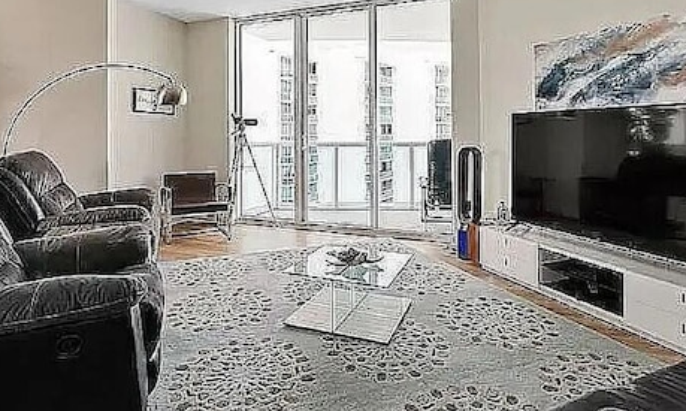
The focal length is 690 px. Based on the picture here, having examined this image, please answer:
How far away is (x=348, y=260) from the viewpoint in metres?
4.14

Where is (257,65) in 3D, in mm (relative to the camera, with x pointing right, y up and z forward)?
(-1050, 1733, 8502)

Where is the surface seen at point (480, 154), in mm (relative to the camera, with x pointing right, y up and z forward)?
(1243, 460, 6269)

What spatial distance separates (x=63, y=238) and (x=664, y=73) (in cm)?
346

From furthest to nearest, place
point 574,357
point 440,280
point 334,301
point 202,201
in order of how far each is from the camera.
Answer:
point 202,201, point 440,280, point 334,301, point 574,357

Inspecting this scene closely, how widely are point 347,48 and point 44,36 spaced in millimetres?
3205

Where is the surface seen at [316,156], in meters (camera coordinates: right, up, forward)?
(-0.32, 0.58, 8.17)

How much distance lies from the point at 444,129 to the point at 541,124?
2.22m

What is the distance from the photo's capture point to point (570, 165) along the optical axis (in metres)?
4.67

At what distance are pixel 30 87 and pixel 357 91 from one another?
3385 mm

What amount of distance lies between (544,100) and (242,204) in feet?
14.8

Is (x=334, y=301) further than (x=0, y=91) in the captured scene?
No

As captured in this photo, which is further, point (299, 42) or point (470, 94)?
point (299, 42)

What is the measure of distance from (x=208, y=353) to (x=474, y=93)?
3979 millimetres

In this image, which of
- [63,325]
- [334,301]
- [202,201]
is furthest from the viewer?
[202,201]

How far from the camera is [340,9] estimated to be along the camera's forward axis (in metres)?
7.71

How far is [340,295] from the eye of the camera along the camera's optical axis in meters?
4.54

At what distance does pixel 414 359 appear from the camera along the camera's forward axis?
3361 millimetres

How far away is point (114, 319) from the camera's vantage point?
213 cm

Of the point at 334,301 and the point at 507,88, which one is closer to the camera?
the point at 334,301

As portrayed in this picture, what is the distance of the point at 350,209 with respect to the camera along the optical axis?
8.04m

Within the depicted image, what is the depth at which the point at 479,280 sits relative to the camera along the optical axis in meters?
5.20

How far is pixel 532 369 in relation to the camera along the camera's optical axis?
3.23 m
